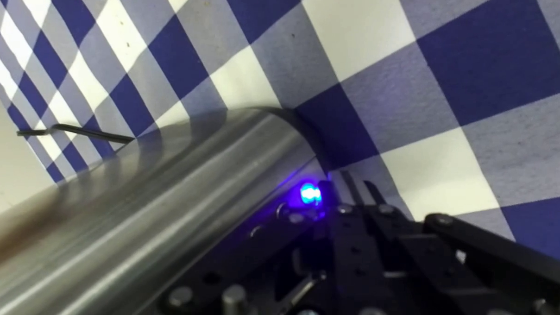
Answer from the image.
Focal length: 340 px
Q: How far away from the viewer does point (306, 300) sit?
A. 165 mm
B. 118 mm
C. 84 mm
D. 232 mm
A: C. 84 mm
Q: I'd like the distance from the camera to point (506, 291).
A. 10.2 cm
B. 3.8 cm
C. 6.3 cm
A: A. 10.2 cm
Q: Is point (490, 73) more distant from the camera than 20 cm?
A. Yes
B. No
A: B. No
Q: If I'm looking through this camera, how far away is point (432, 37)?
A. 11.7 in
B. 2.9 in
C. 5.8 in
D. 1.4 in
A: C. 5.8 in
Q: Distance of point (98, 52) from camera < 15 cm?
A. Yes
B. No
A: B. No
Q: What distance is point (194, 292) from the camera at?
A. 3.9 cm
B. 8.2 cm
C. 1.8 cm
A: B. 8.2 cm
